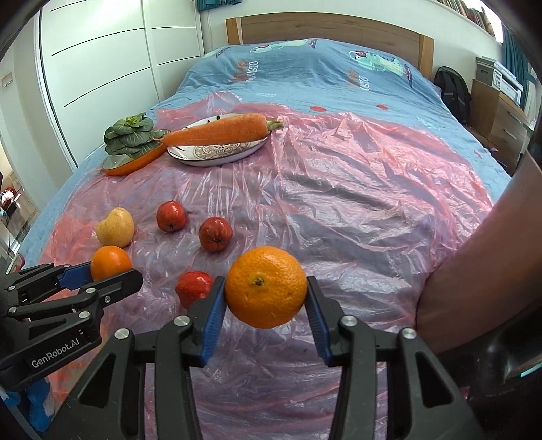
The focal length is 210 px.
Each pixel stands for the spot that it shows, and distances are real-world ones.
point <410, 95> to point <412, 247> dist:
1.023 metres.
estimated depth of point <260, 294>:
0.094 metres.
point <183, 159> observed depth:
0.292 metres.
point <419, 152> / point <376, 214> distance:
0.240 metres.
